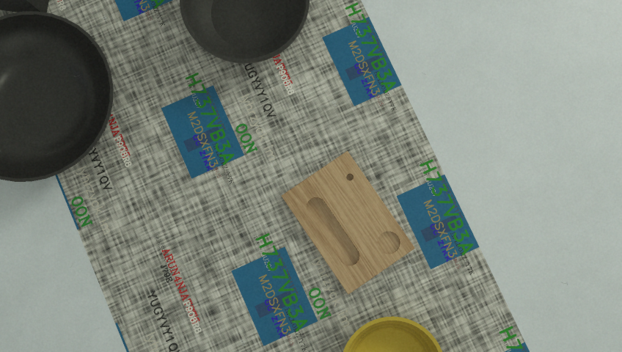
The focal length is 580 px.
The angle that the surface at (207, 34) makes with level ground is 44°.
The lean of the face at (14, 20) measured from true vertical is 21°.
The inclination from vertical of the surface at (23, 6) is 0°.
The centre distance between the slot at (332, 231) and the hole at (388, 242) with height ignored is 53mm.
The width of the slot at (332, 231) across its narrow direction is 19mm.
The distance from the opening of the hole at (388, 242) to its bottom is 3mm.
